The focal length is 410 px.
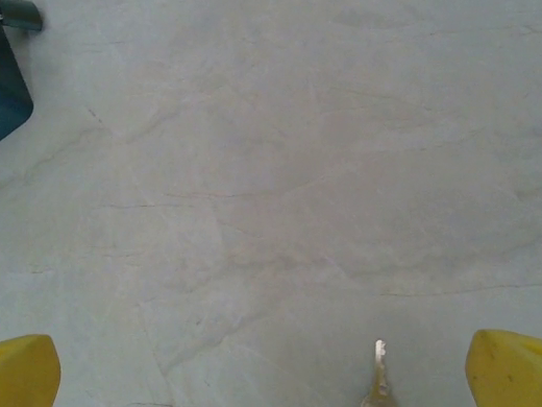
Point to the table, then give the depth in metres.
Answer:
[343,157], 0.229 metres

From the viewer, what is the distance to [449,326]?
0.634 feet

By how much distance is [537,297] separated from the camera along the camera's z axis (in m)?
0.188

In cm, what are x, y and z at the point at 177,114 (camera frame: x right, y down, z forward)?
(-6.2, -5.9, 26.7)

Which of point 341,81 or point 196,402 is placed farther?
point 341,81

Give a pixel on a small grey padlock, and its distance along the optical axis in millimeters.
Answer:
(18, 13), 310 millimeters

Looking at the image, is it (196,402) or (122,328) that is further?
(122,328)

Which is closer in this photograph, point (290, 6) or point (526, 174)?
point (526, 174)

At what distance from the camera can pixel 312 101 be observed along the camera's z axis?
24.4cm

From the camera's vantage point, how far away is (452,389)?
0.610 feet

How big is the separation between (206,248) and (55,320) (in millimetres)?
108

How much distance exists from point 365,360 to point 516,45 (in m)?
0.183

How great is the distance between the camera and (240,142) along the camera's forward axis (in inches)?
9.79

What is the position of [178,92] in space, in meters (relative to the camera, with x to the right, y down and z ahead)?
(-0.062, -0.075, 0.272)

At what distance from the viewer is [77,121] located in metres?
0.288

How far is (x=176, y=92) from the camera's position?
272 millimetres

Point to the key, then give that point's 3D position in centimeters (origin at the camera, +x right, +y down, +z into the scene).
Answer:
(376, 391), at (4.9, 8.8, 19.3)

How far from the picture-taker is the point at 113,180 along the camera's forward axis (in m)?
0.266

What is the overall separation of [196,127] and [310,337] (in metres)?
0.144

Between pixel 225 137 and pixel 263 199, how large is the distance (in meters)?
0.049
